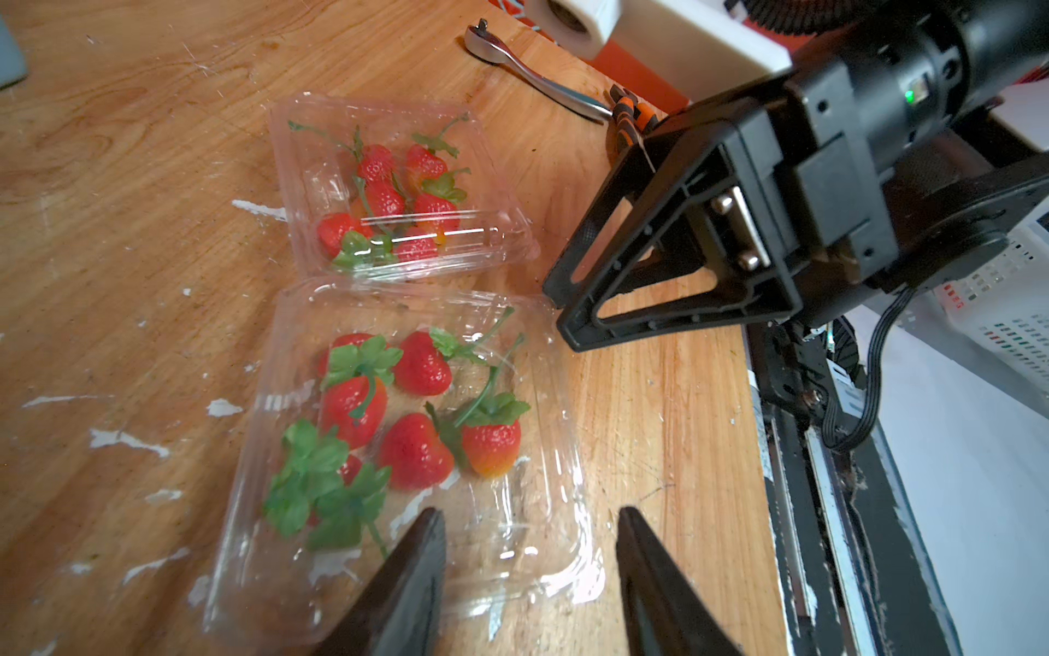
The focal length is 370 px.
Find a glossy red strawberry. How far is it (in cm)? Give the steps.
Position in the image: (413, 452)
Endpoints: (393, 425), (431, 485)
Size in pixels = sqrt((431 - 393)^2 + (485 - 425)^2) = 71 px
Real size ≈ 2.5 cm
Distance = focal length * real size / size in pixels = 370 * 2.5 / 71 = 13.0 cm
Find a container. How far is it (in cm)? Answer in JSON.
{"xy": [460, 228], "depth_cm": 19.2}
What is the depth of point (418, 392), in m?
0.151
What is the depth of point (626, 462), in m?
0.179
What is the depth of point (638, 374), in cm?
21.2
